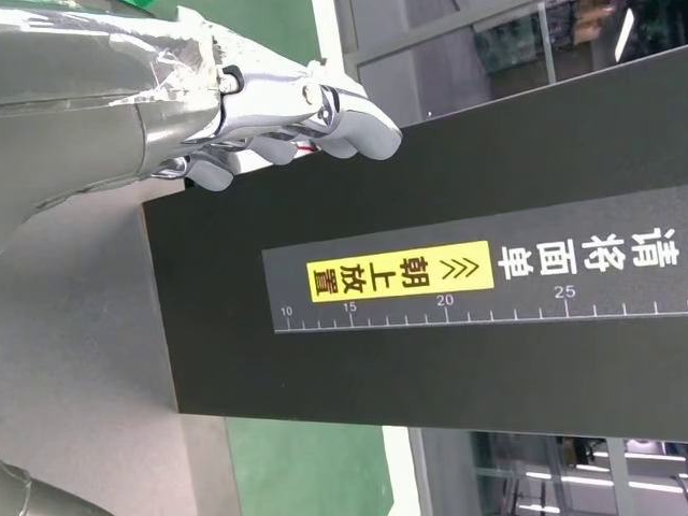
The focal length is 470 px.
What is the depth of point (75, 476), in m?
0.248
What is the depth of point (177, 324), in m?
0.311
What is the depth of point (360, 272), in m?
0.238
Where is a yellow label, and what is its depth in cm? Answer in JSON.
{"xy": [439, 269], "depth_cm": 21.7}
